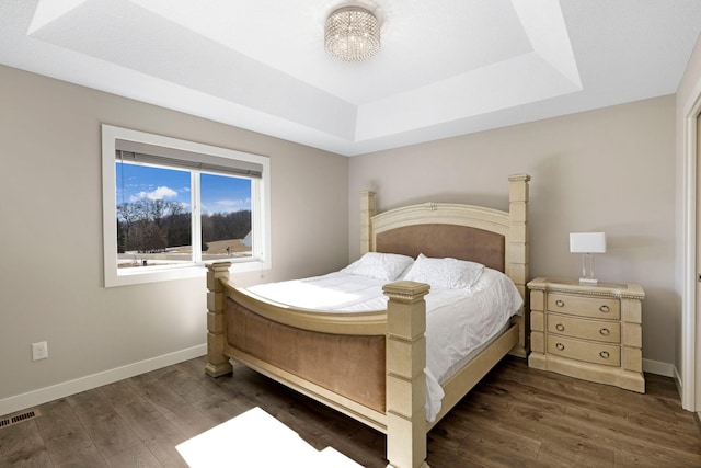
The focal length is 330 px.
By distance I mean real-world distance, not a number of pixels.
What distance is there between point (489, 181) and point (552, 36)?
1642mm

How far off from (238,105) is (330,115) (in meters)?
1.04

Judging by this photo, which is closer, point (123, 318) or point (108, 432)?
point (108, 432)

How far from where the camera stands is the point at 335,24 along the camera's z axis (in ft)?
6.97

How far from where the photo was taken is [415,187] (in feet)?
13.6

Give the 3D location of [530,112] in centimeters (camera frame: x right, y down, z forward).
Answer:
(165, -112, 307)

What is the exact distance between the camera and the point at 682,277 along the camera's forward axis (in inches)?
88.8

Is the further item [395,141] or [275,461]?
[395,141]

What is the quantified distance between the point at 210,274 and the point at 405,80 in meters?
2.47

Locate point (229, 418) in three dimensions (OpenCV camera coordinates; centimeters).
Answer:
(-79, 119, 217)

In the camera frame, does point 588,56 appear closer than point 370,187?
Yes

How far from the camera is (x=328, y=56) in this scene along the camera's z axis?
2.70 m

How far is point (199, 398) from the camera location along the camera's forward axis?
7.93ft

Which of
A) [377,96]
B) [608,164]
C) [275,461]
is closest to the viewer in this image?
[275,461]

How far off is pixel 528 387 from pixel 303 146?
135 inches

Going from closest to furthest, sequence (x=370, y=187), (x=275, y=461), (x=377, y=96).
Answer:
(x=275, y=461) → (x=377, y=96) → (x=370, y=187)

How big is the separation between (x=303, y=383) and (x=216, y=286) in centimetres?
118

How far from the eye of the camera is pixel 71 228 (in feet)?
8.21

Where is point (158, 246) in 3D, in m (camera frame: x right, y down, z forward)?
(-1.79, 0.11, 3.12)

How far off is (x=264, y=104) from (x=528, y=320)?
10.4ft

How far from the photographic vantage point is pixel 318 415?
7.16ft

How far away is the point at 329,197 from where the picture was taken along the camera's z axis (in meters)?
4.56

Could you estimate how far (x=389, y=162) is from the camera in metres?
4.40
